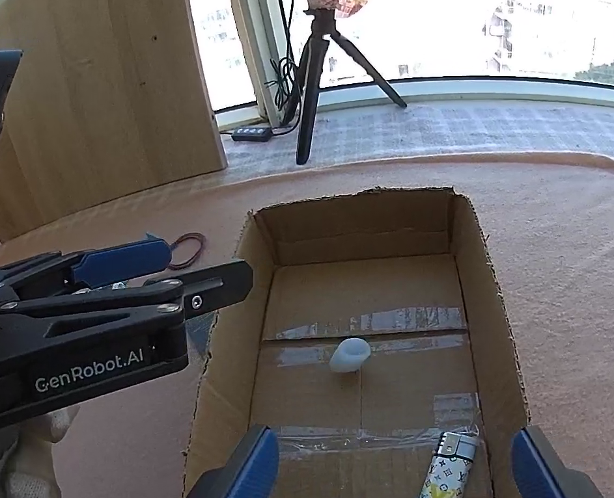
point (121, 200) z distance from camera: 58.0 centimeters
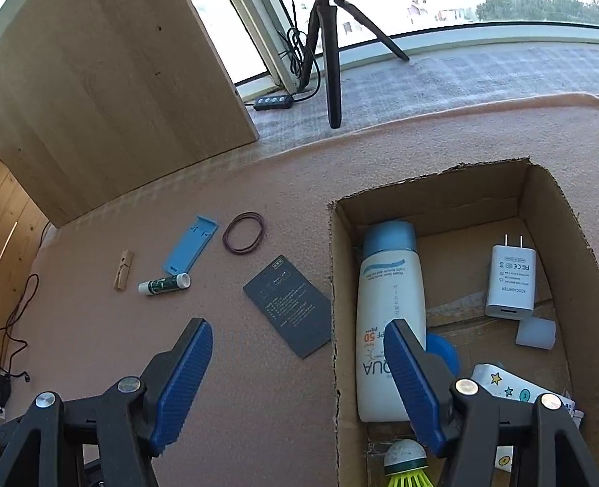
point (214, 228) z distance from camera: 35.2 centimeters
